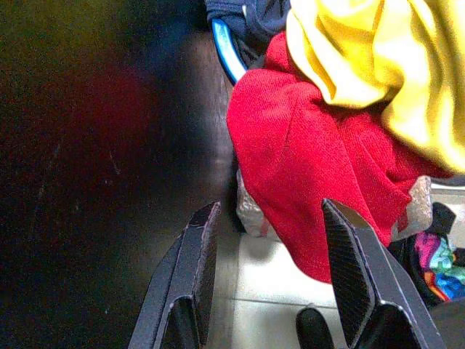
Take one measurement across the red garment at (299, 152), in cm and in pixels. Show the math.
Physical span ≈ 13.9 cm
Opposite edges: (231, 95), (390, 229)
Apparent span = √((390 − 231)² + (229 − 95)²) = 208 px
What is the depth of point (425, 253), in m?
0.596
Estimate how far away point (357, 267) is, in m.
0.075
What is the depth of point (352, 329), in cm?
7.8
